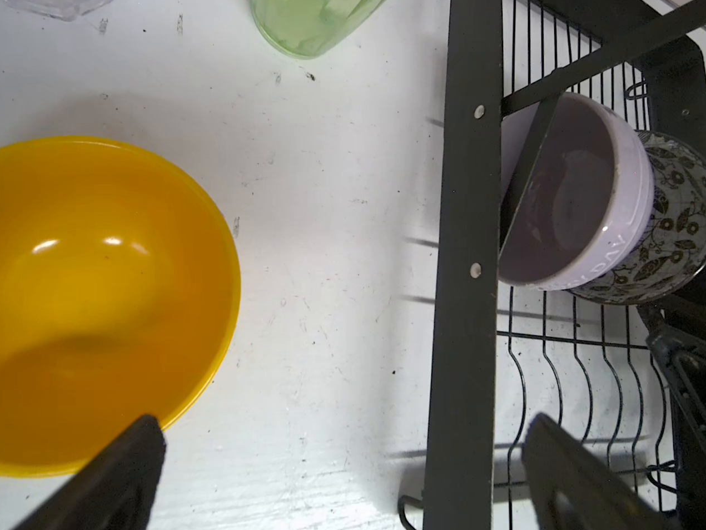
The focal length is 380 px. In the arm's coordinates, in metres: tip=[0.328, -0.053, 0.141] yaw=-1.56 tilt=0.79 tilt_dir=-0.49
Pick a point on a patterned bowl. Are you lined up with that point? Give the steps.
Patterned bowl: pixel (671, 254)
Going straight down, the gripper lands at: (235, 363)
Gap right in the image ≈ 0.283 m
Gap up in the image ≈ 0.060 m
Image right, in the arm's axes = (cos(yaw), sin(yaw)) = (cos(-1.56), sin(-1.56)) = (0.011, -1.000)
Image up, in the arm's axes = (-sin(yaw), cos(yaw)) = (1.000, 0.011)
Move = gap right × image right + gap up × image up = 0.283 × (0.011, -1.000) + 0.060 × (1.000, 0.011) = (0.063, -0.282) m
Target = tip + move = (0.328, -0.053) + (0.063, -0.282) = (0.391, -0.335) m
Distance to move = √(0.063² + (-0.282)²) = 0.289 m
Lined up (within 0.02 m)? 0.289 ≥ 0.02, so no
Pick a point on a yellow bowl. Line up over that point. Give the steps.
Yellow bowl: pixel (51, 300)
Going straight down, the gripper lands at: (235, 363)
Gap right in the image ≈ -0.086 m
Gap up in the image ≈ 0.032 m
Image right, in the arm's axes = (cos(yaw), sin(yaw)) = (cos(-1.56), sin(-1.56)) = (0.011, -1.000)
Image up, in the arm's axes = (-sin(yaw), cos(yaw)) = (1.000, 0.011)
Move = gap right × image right + gap up × image up = -0.086 × (0.011, -1.000) + 0.032 × (1.000, 0.011) = (0.031, 0.086) m
Target = tip + move = (0.328, -0.053) + (0.031, 0.086) = (0.359, 0.033) m
Distance to move = √(0.031² + 0.086²) = 0.091 m
Lined up already (within 0.02 m)? 0.091 ≥ 0.02, so no
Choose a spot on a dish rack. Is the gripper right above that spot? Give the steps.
Dish rack: pixel (552, 29)
Going straight down, the gripper lands at: (235, 363)
Gap right in the image ≈ 0.281 m
Gap up in the image ≈ 0.270 m
Image right, in the arm's axes = (cos(yaw), sin(yaw)) = (cos(-1.56), sin(-1.56)) = (0.011, -1.000)
Image up, in the arm's axes = (-sin(yaw), cos(yaw)) = (1.000, 0.011)
Move = gap right × image right + gap up × image up = 0.281 × (0.011, -1.000) + 0.270 × (1.000, 0.011) = (0.273, -0.278) m
Target = tip + move = (0.328, -0.053) + (0.273, -0.278) = (0.601, -0.331) m
Distance to move = √(0.273² + (-0.278)²) = 0.390 m
Lined up (within 0.02 m)? 0.390 ≥ 0.02, so no
